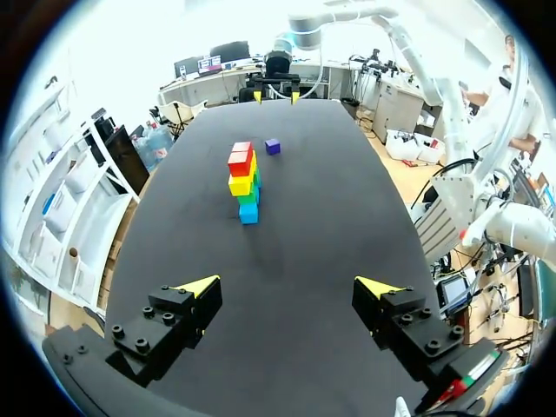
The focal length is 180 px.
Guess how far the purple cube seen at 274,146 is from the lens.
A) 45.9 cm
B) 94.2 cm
A
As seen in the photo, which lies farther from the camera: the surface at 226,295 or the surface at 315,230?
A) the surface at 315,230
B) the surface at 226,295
A
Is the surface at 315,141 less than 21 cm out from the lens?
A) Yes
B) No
B
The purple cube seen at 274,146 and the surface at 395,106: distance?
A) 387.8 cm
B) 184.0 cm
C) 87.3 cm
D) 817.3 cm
B
